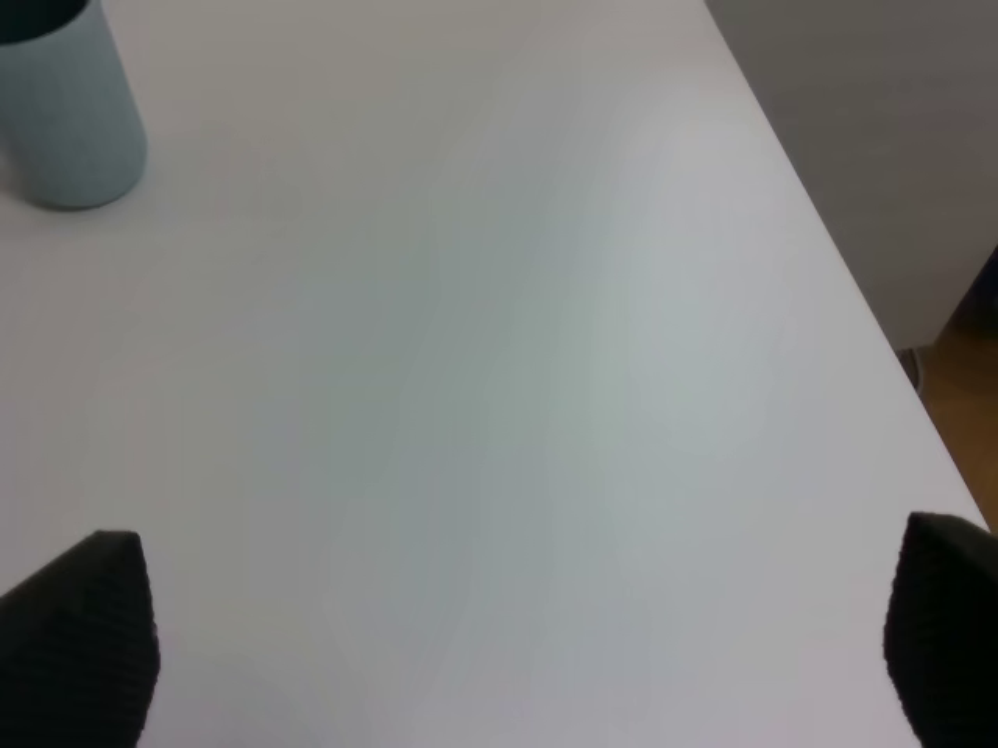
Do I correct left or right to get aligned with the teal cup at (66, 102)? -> It's left for the teal cup at (66, 102).
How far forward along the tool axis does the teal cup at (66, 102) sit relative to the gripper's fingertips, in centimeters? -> Roughly 33.4 cm.
